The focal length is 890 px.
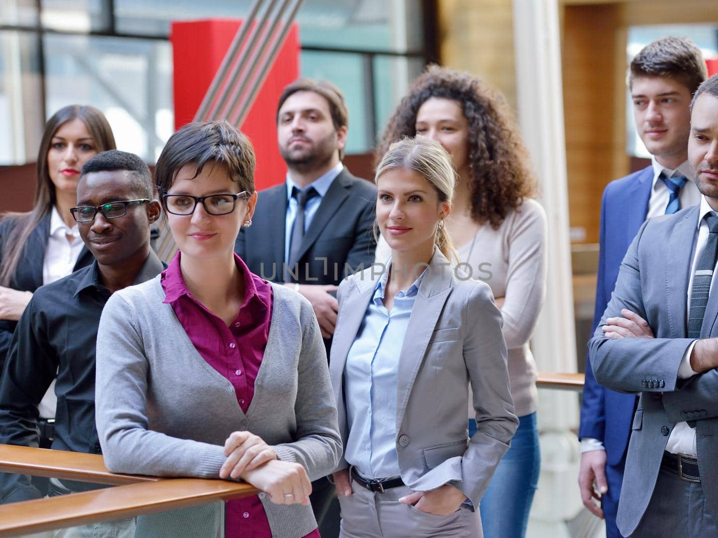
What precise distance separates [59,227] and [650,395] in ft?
5.79

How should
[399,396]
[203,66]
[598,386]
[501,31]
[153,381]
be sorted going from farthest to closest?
[501,31] → [203,66] → [598,386] → [399,396] → [153,381]

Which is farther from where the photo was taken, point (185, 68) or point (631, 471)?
point (185, 68)

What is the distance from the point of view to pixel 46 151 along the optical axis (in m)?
2.75

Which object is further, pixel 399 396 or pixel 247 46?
pixel 247 46

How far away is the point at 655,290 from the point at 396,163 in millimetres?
674

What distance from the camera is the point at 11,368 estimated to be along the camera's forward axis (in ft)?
6.96

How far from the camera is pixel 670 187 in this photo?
93.1 inches

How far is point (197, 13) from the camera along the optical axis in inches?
338

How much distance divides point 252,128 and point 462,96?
5.87ft

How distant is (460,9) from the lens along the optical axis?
951cm

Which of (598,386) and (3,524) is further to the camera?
(598,386)

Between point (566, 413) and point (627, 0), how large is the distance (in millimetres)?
7695

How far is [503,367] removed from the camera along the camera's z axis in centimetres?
205

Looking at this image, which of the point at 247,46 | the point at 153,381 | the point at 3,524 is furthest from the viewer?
the point at 247,46

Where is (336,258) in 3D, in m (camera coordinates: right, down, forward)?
(-0.07, -0.03, 2.78)

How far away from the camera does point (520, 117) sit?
485 cm

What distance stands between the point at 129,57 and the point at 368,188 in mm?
5750

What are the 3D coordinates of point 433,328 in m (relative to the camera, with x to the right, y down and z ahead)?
(0.17, 0.14, 2.04)

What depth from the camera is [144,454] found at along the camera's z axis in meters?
1.59

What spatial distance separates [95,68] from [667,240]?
21.6 ft

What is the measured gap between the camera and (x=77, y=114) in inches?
109

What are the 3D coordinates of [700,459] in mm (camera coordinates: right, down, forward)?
(726, 406, 1887)
